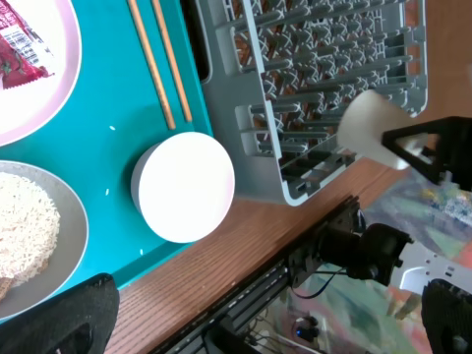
### Where would the pale grey bowl located at (x=35, y=290) land, bottom or top, once the image is given a quarter-turn counterclockwise?
Bottom

### Placing a thin print of this photo face down on a lightbox and looking down through the paper, which side would the small red sauce packet located at (x=9, y=53) appear on: right or left?
Right

